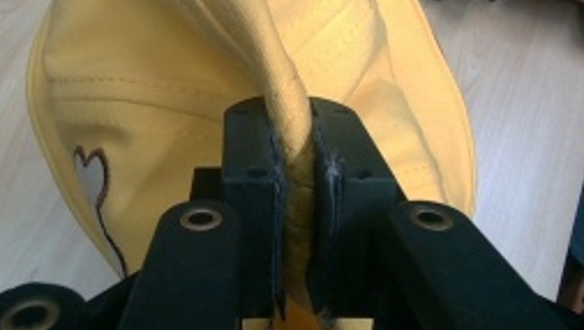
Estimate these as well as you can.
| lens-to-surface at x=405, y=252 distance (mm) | 71 |
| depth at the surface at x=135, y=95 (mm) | 130 |
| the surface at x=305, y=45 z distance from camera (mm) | 133 |
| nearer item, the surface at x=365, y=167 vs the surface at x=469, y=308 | surface at x=469, y=308 |
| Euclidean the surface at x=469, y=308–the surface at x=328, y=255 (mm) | 29 |
